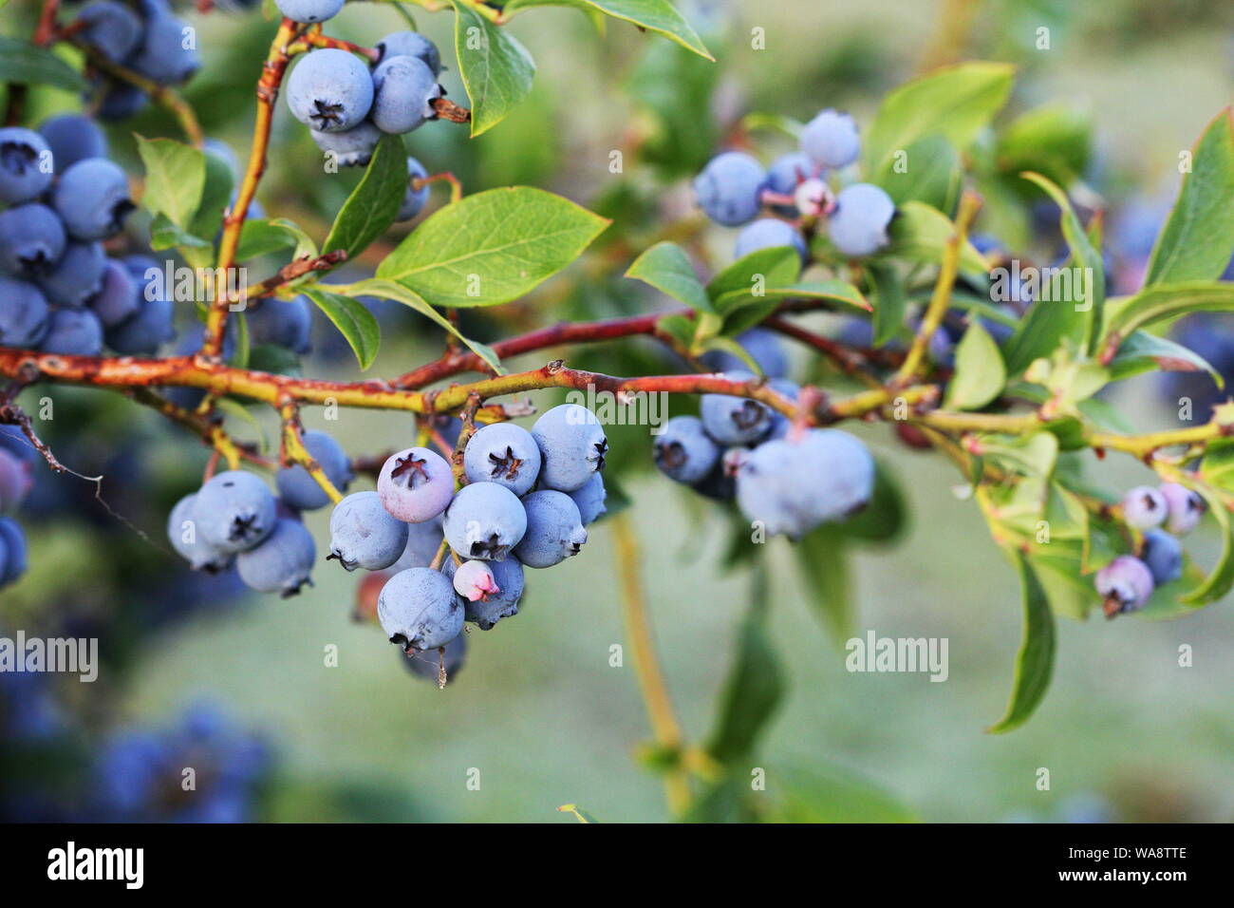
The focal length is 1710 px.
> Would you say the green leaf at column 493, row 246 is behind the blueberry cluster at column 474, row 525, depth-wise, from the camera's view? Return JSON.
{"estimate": true}
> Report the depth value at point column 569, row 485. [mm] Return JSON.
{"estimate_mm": 293}
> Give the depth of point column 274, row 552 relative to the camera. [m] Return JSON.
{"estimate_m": 0.336}
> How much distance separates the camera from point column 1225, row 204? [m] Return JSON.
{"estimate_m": 0.345}
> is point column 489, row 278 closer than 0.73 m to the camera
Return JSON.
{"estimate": true}
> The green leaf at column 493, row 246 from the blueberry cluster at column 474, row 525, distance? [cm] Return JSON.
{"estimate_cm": 6.9}
